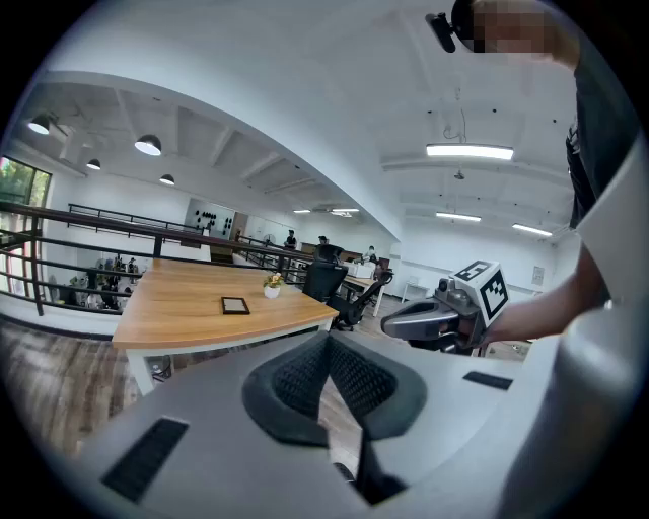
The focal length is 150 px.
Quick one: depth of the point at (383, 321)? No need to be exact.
0.2 meters

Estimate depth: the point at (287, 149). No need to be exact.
1.5 meters

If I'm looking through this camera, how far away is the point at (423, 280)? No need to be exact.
4.6 meters

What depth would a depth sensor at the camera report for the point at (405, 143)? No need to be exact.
2.3 meters

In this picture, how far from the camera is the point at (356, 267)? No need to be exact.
2.8 meters

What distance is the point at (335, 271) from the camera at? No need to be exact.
1.4 meters

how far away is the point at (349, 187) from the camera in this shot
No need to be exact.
2.5 meters

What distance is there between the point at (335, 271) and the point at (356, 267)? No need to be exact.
1.6 meters

